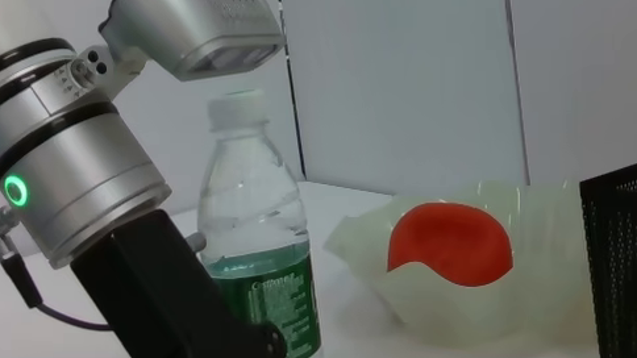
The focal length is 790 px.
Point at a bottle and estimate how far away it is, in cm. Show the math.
Pixel: (257, 254)
Endpoints: (206, 246), (308, 234)
Apparent span = √((308 - 206)² + (246 - 234)²) = 103 px
True span ≈ 5.5 cm
Depth = focal length × true span / apparent span = 790 × 5.5 / 103 = 42.2 cm
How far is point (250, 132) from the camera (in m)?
0.438
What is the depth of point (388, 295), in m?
0.495
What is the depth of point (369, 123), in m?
0.920
